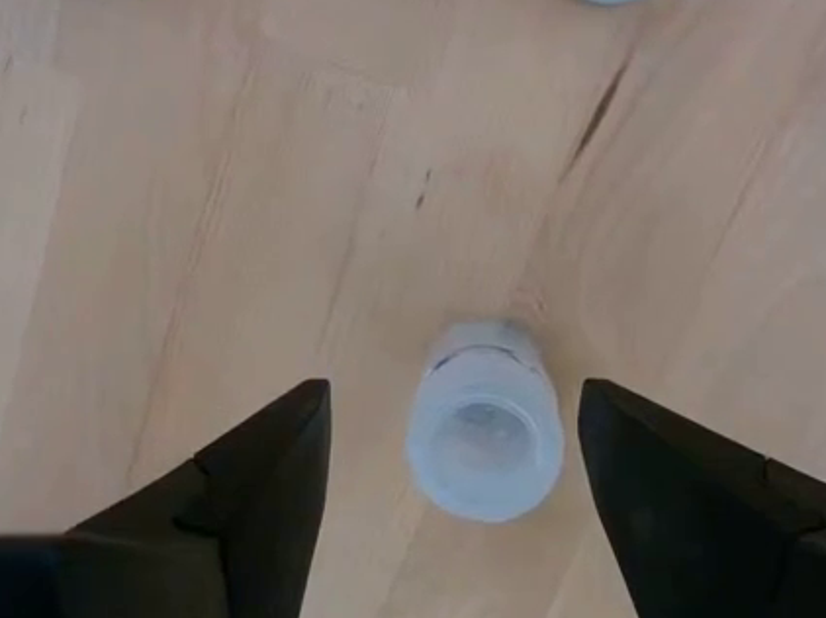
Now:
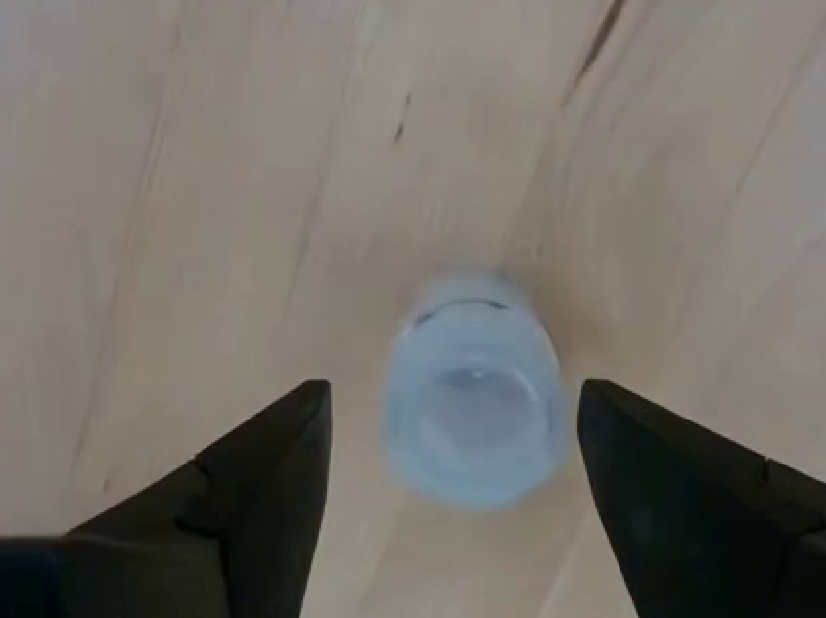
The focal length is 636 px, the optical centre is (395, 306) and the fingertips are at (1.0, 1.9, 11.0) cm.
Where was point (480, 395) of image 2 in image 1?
[490, 428]
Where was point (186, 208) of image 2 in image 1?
[236, 257]
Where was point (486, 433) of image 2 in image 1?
[495, 460]
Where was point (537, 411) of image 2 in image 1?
[537, 443]
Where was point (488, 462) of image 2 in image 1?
[496, 485]
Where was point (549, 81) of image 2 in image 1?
[547, 164]
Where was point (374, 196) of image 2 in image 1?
[399, 254]
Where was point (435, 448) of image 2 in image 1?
[453, 472]
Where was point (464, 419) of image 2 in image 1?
[477, 448]
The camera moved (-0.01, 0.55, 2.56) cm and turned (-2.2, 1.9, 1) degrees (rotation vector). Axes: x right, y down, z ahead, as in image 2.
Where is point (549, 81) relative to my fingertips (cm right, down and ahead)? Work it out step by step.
In image 1: (547, 164)
Lens distortion: small
Corrected for the turn = (547, 164) rotated by (2.2, -1.9, -1) degrees = (523, 137)
Shift in y = 137 − 81 = 56 px
Pixels from centre = 137 − 306 = -169 px
Depth = (focal length × move down − pixels from centre × move ahead) / shift = (636 × 0.55 − (-169) × 2.56) / 56 = (349.8 − (-432.64)) / 56 = 782.44 / 56 = 14.0 cm
Right of the camera = (x − centre x) × depth / focal length = (549 − 395) × 14.0 / 636 = 3.4 cm
Down from the camera = (y − centre y) × depth / focal length = (81 − 306) × 14.0 / 636 = -5.0 cm
From the fingertips = (right, down, depth) − fingertips = (3.4, -5.0, 14.0) − (1.0, 1.9, 11.0) = (2.4, -6.9, 3.0) cm
Would the fingertips close on that exact spot? no
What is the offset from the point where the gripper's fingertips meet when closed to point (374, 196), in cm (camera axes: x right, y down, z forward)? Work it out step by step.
In image 1: (399, 254)
Lens distortion: small
Corrected for the turn = (399, 254) rotated by (2.2, -1.9, -1) degrees = (377, 229)
Shift in y = 229 − 196 = 33 px
Pixels from centre = 229 − 306 = -77 px
Depth = (focal length × move down − pixels from centre × move ahead) / shift = (636 × 0.55 − (-77) × 2.56) / 33 = (349.8 − (-197.12)) / 33 = 546.92 / 33 = 16.6 cm
Right of the camera = (x − centre x) × depth / focal length = (374 − 395) × 16.6 / 636 = -0.5 cm
Down from the camera = (y − centre y) × depth / focal length = (196 − 306) × 16.6 / 636 = -2.9 cm
From the fingertips = (right, down, depth) − fingertips = (-0.5, -2.9, 16.6) − (1.0, 1.9, 11.0) = (-1.5, -4.8, 5.6) cm
Would the fingertips close on that exact spot? no
